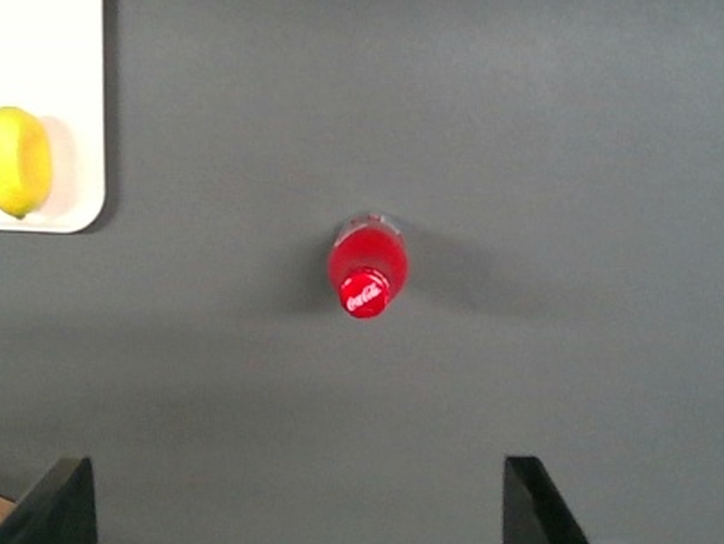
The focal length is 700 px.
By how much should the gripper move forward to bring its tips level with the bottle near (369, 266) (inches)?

9.6 inches forward.

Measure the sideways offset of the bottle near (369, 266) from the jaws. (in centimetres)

2.8 centimetres to the right, roughly.

